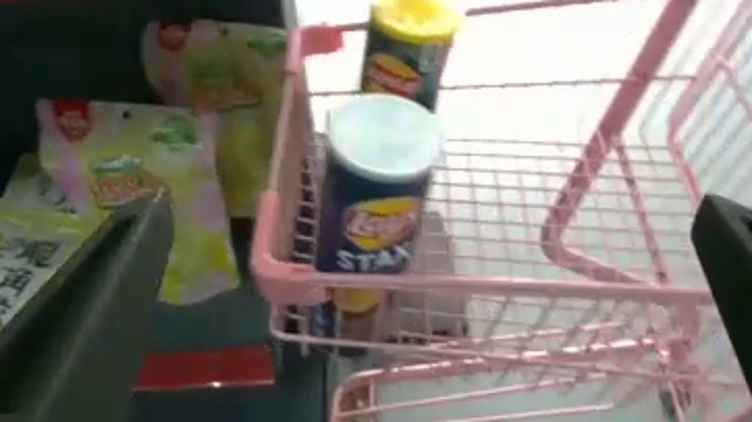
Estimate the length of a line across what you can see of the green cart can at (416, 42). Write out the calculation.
Physical size ≈ 5.8 cm
Edge pixels: (369, 31), (447, 50)
Size in the image = √((447 - 369)² + (50 - 31)²) = 80 px
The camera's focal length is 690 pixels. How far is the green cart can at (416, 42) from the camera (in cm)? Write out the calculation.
Depth = focal length × physical size / size in the image = 690 × 5.8 / 80 = 50.0 cm
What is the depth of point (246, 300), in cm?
68.9
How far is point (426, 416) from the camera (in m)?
1.18
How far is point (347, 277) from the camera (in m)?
0.43
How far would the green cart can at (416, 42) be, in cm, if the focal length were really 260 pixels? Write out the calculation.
Depth = focal length × physical size / size in the image = 260 × 5.8 / 80 = 18.9 cm
